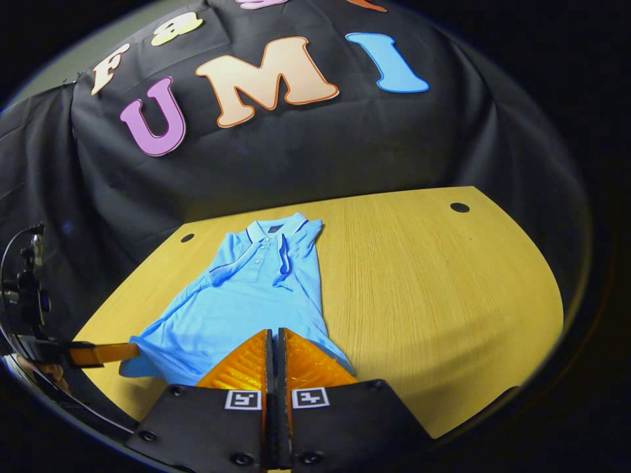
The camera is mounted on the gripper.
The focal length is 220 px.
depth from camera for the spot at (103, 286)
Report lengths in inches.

22.8 in

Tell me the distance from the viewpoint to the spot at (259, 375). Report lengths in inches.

3.1 in

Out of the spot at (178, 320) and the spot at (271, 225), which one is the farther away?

the spot at (271, 225)

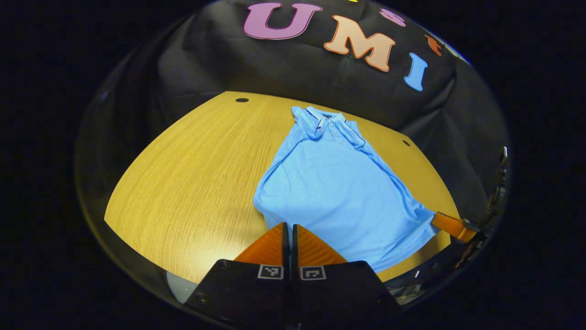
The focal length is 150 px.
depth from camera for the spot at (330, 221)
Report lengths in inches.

8.3 in

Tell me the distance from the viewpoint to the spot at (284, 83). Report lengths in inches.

21.0 in

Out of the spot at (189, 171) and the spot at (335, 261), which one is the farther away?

the spot at (189, 171)

